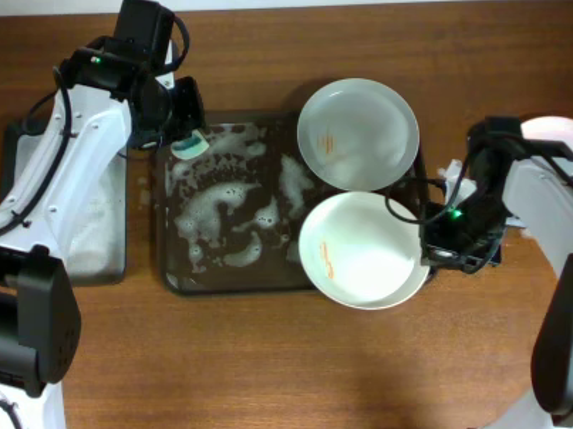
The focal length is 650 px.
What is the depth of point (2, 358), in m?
0.509
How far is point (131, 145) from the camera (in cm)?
78.9
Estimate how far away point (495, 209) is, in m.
0.719
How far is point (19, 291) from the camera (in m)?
0.474
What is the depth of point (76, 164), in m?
0.537
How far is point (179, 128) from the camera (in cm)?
77.3
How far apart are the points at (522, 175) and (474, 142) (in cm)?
16.0
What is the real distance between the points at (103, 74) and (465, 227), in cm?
45.5
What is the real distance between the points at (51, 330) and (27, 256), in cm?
5.9
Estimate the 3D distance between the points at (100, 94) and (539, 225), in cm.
41.4
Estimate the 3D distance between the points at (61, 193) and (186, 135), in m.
0.298
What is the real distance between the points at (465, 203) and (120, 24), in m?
0.451
